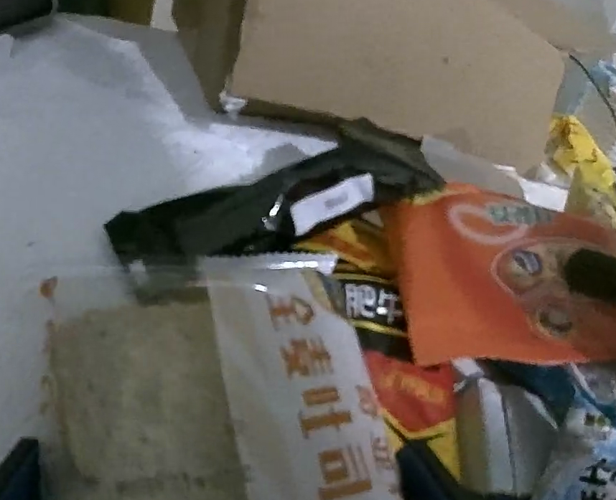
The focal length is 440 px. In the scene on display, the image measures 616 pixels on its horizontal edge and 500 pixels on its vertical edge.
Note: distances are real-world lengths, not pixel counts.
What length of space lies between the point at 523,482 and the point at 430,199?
0.12m

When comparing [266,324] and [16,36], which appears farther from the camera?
[16,36]

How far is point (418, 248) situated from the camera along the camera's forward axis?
6.98 inches

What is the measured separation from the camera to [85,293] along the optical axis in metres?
0.11

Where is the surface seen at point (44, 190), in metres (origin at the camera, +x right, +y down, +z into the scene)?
(-0.114, -0.031, 0.170)

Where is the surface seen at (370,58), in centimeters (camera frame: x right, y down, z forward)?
(3.9, -10.9, 23.4)

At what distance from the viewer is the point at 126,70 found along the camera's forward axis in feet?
0.91

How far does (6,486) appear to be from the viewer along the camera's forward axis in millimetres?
67

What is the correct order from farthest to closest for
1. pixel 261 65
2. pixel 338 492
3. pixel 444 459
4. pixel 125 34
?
1. pixel 125 34
2. pixel 261 65
3. pixel 444 459
4. pixel 338 492

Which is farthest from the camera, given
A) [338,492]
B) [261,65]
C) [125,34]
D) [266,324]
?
[125,34]

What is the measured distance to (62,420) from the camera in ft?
0.28

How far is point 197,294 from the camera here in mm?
116

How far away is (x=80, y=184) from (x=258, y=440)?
0.15 m

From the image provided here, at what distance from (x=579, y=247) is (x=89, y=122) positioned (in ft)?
0.86

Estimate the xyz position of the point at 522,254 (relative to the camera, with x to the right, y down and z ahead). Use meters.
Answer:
(0.095, -0.002, 0.180)

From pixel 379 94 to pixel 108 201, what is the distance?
16.0 cm

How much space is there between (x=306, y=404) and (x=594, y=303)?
5.80 inches

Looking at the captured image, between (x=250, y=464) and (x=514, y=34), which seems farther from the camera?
(x=514, y=34)

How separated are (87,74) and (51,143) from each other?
9.5 centimetres

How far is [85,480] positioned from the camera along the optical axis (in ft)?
0.26

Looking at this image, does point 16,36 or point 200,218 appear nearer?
point 200,218

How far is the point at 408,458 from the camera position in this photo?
9.5 cm

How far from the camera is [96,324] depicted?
104mm
